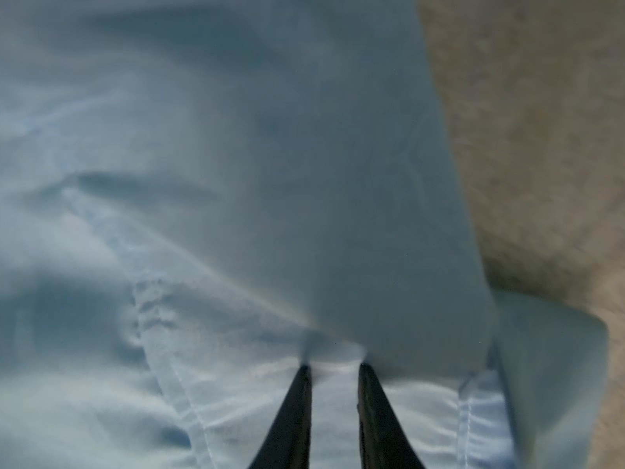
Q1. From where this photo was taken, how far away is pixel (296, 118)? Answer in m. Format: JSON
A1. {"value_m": 0.062}

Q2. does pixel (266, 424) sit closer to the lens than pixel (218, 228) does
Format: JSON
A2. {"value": false}

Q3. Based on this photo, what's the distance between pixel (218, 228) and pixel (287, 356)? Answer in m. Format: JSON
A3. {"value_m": 0.047}

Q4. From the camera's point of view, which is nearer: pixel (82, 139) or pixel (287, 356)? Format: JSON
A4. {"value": "pixel (82, 139)"}

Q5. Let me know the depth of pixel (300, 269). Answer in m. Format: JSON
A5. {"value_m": 0.077}

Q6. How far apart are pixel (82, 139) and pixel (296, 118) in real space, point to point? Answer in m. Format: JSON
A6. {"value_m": 0.049}

